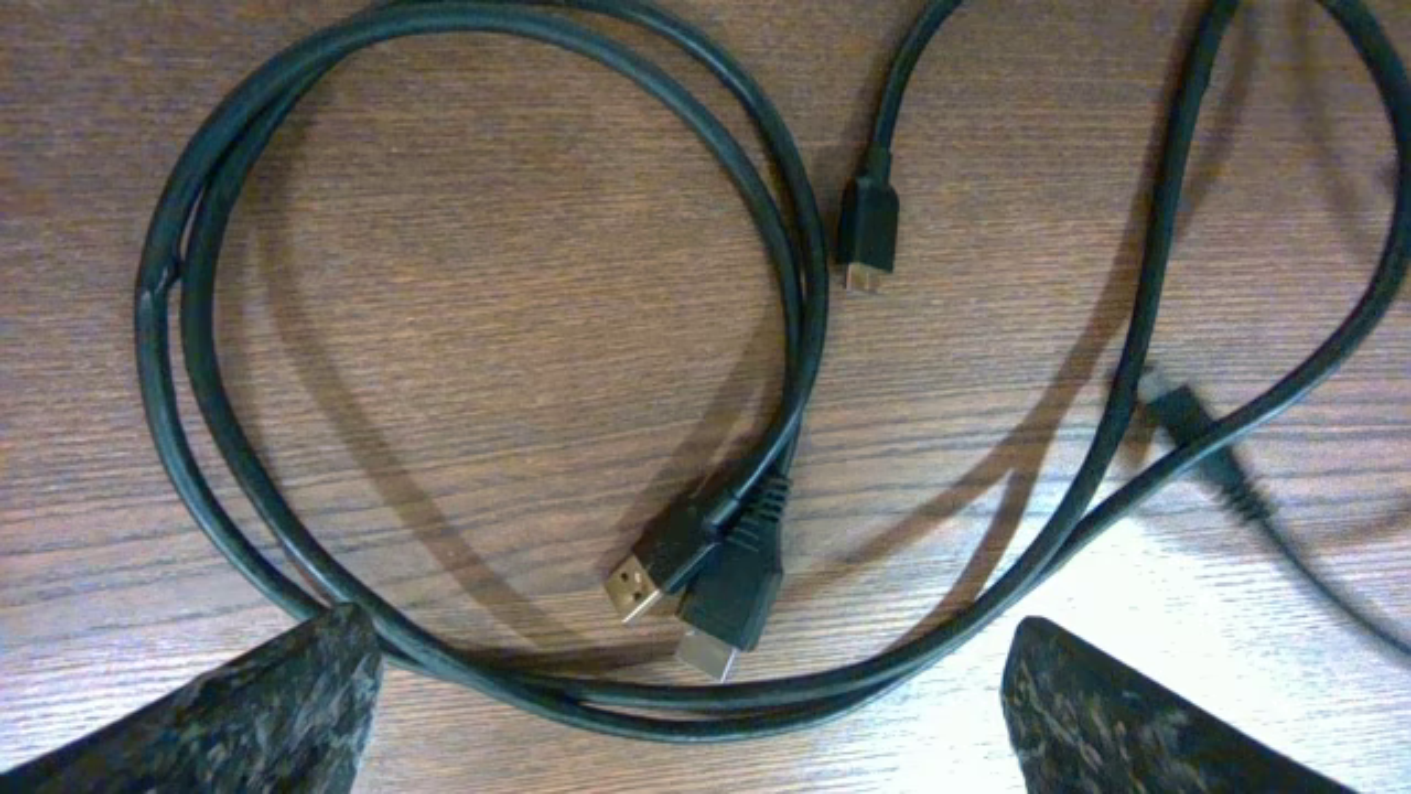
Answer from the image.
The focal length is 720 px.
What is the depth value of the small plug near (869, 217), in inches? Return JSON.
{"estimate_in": 6.9}
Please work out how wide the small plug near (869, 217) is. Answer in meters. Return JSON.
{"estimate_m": 0.014}
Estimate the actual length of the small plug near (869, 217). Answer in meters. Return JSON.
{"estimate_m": 0.034}
